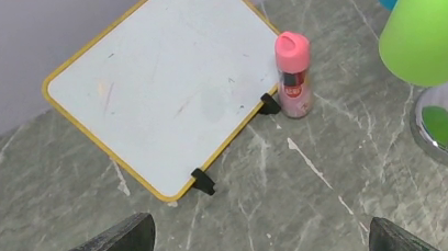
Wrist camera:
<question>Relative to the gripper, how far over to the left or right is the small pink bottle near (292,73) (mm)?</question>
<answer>right: 29 mm</answer>
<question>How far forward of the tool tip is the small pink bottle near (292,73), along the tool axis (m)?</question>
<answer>0.355 m</answer>
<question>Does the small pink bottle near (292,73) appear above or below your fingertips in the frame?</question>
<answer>above</answer>
